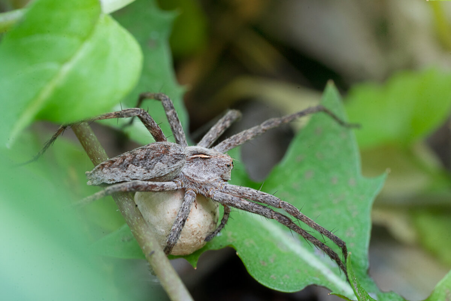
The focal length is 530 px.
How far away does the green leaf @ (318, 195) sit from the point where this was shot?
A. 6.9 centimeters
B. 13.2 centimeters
A.
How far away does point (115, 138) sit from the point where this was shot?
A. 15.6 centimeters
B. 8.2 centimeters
B.
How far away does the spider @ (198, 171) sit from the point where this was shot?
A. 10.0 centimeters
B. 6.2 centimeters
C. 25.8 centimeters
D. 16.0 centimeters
B.
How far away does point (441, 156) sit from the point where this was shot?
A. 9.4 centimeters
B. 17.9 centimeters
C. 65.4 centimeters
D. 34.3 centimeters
A.
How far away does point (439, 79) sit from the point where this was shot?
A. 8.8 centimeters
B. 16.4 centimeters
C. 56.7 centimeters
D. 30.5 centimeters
A.
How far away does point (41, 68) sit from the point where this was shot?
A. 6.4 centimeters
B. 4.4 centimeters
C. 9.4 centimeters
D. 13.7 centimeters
B.
